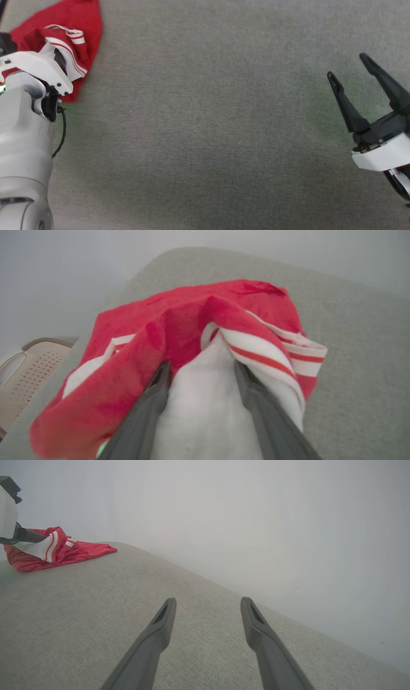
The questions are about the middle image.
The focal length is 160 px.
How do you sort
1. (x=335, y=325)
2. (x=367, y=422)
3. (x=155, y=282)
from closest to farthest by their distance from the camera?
(x=367, y=422) < (x=335, y=325) < (x=155, y=282)

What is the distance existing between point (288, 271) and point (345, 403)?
0.172 metres

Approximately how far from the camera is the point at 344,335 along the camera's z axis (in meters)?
0.159

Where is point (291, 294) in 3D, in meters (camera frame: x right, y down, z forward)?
(0.106, -0.055, 0.191)

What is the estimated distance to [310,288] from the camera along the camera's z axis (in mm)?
195

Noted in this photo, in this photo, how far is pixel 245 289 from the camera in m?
0.181

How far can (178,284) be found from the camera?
22.2 centimetres

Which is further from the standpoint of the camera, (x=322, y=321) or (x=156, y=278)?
(x=156, y=278)

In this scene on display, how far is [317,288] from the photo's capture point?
0.195 meters

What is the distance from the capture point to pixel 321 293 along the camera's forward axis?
191 mm

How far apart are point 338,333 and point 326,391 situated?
2.70 inches

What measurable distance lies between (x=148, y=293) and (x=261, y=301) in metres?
0.151

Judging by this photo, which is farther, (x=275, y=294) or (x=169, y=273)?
(x=169, y=273)

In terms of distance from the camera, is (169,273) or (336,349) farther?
(169,273)

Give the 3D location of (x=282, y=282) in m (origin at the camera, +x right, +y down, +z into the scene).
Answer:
(0.101, -0.075, 0.203)

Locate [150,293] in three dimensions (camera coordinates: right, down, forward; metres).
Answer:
(-0.076, -0.066, 0.220)

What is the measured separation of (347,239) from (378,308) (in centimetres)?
16.7

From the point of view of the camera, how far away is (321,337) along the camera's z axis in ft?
0.521

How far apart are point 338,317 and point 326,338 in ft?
0.115

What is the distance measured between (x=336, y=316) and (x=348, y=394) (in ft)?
0.289

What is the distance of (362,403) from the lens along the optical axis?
0.126 meters

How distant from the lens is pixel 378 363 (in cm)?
14.2

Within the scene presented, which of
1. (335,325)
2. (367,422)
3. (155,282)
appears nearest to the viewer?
(367,422)
